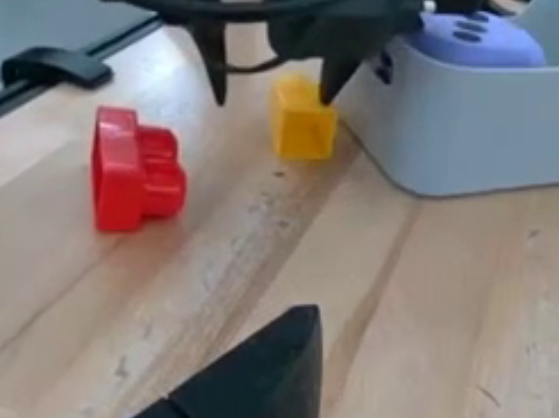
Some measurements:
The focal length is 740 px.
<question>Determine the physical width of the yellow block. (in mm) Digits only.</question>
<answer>35</answer>
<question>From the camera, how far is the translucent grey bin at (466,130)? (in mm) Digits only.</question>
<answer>385</answer>
